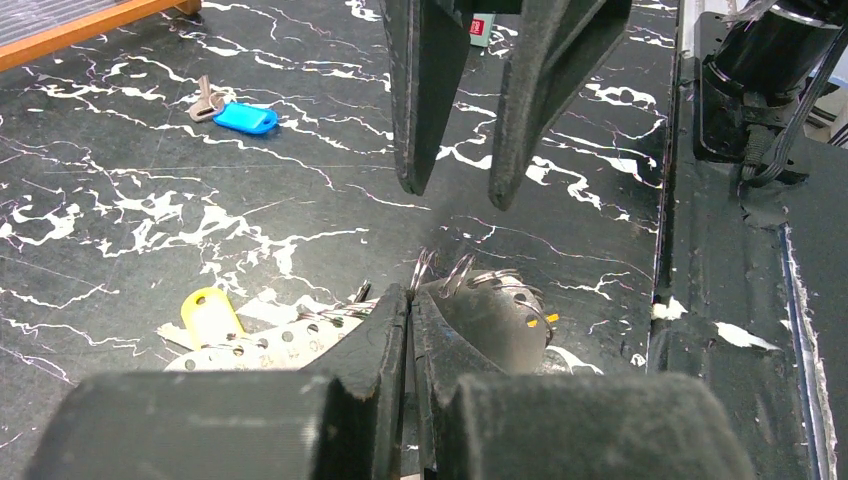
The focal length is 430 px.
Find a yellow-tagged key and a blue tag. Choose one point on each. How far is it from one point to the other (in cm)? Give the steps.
Yellow-tagged key: pixel (210, 319), depth ≈ 20.9 cm
Blue tag: pixel (248, 119), depth ≈ 28.8 cm
Difference across the image ≈ 12.0 cm
Depth difference = 28.8 - 20.9 = 7.9 cm
Total distance = sqrt(difference across the image^2 + depth difference^2) = sqrt(12.0^2 + 7.9^2) = 14.4 cm
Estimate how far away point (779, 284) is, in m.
0.236
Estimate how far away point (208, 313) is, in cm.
21.1
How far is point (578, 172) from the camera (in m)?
0.278
